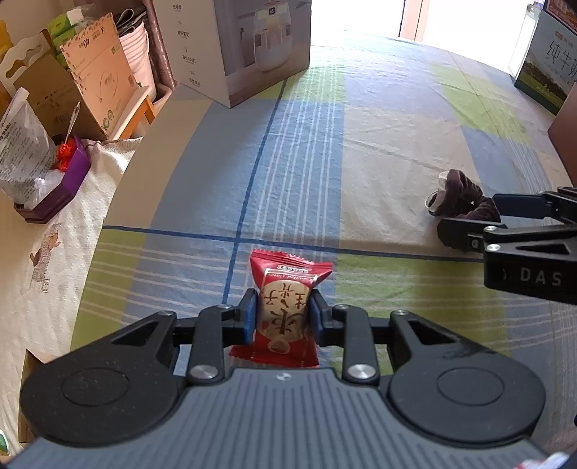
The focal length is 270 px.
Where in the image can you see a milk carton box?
(548, 65)

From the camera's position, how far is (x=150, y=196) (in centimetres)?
20.9

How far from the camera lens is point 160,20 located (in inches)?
8.40

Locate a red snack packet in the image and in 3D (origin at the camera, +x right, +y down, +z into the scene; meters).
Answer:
[286,288], at (0.002, 0.030, 0.134)

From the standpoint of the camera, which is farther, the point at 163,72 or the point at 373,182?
the point at 163,72

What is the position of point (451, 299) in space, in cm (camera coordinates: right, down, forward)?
(12.0, 4.9, 15.9)

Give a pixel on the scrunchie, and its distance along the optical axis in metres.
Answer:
(465, 196), 0.157 metres

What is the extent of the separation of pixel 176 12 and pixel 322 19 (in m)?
1.346

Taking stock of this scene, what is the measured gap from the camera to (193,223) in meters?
0.194

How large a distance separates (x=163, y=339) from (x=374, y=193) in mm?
180

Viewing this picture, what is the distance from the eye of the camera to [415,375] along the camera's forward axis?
54 mm

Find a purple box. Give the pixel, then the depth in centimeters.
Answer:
[61,187], 52.7 centimeters

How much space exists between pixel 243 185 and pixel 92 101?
2.697ft

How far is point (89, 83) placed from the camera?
0.604 m

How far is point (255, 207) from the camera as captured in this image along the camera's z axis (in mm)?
199

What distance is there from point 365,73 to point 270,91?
132mm

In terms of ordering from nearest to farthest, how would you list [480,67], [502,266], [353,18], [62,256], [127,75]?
[502,266] < [480,67] < [62,256] < [127,75] < [353,18]

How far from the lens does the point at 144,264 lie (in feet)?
0.587

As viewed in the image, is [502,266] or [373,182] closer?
[502,266]

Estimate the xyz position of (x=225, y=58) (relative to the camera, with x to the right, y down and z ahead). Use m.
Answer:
(-0.053, -0.159, 0.210)

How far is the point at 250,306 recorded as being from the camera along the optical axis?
0.386ft
